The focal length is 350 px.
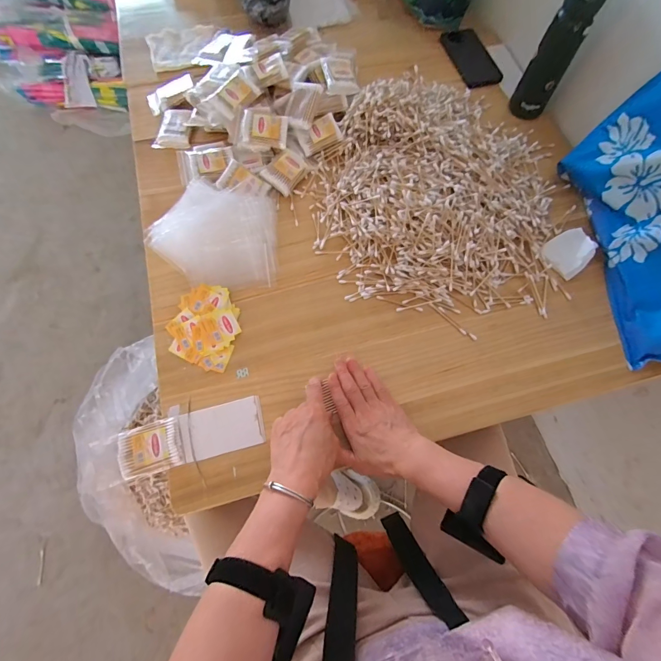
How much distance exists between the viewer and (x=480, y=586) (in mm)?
387

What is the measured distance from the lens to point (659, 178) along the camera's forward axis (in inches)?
17.95

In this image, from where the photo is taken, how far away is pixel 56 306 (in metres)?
1.158

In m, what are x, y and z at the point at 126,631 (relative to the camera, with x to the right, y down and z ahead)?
(-0.484, 0.713, 0.846)

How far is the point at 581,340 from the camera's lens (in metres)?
0.494

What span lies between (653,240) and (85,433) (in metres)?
1.053

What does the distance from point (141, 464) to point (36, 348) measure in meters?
0.937

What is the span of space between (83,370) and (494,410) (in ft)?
3.666

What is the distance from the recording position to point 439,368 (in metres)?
0.493

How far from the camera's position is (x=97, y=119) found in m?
1.351

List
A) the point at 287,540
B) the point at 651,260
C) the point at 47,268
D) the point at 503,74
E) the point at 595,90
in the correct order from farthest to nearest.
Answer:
the point at 47,268 → the point at 503,74 → the point at 595,90 → the point at 651,260 → the point at 287,540

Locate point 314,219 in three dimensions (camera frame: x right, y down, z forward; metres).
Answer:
(-0.026, -0.182, 0.576)

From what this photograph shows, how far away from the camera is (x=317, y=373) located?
1.621 feet

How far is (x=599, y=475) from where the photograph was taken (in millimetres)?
722

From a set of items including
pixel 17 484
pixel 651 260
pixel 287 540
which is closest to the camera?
pixel 287 540

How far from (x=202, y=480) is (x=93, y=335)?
0.825m

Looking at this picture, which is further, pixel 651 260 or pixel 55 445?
pixel 55 445

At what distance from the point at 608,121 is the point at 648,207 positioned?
0.150 meters

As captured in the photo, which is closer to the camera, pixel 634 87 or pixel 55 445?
pixel 634 87

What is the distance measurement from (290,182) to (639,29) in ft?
1.756

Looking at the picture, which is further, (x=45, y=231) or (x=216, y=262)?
(x=45, y=231)

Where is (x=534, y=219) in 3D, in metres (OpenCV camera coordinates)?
(0.310, -0.170, 0.533)

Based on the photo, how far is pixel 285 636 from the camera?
321 millimetres
